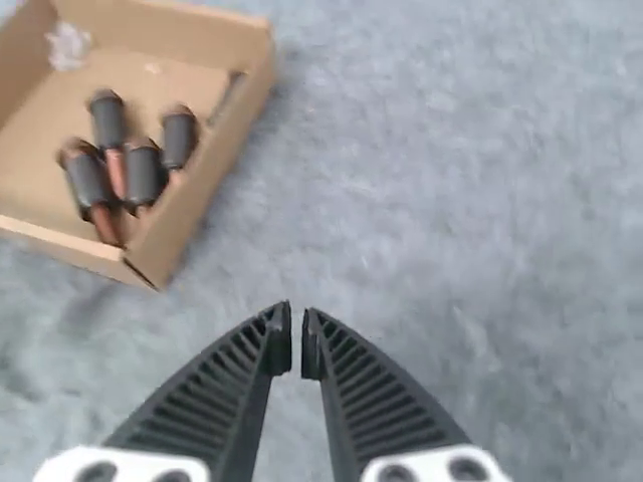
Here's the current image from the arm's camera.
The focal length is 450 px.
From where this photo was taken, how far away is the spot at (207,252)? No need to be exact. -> Maybe 9 in.
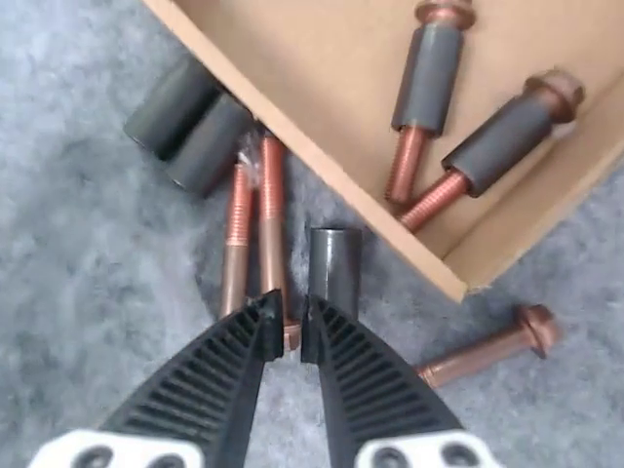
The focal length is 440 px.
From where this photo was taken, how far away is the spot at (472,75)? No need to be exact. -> Maybe 6 in.
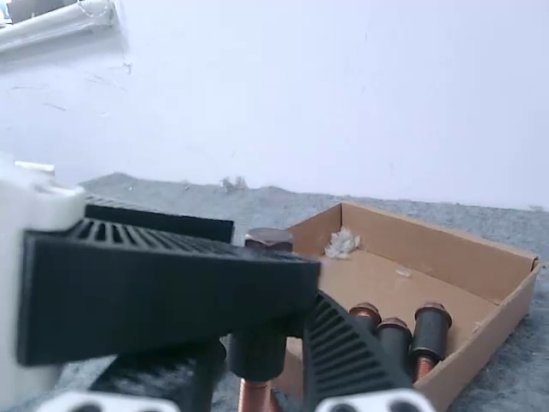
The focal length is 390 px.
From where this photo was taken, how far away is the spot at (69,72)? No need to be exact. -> Maybe 26 in.
